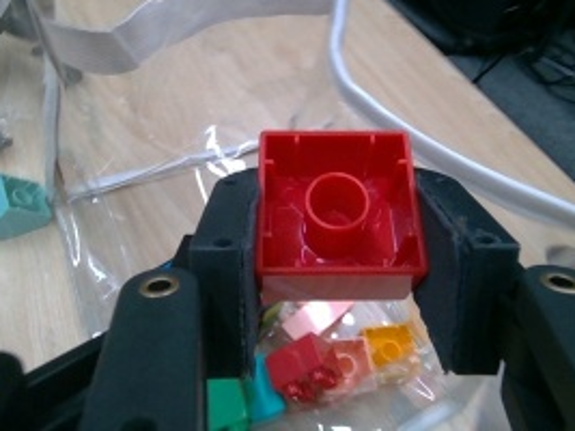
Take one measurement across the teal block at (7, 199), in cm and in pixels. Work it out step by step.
Physical size ≈ 4.0 cm
Opposite edges: (2, 176), (17, 237)
Apparent size = √((17 - 2)² + (237 - 176)²) = 63 px
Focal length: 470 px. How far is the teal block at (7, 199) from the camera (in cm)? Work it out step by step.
Depth = focal length · physical size / apparent size = 470 · 4.0 / 63 = 29.8 cm
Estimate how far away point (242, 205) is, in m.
0.084
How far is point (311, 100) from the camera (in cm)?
45.0
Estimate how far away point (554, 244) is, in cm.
40.1
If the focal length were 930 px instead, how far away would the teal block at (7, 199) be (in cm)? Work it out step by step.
Depth = focal length · physical size / apparent size = 930 · 4.0 / 63 = 59.0 cm
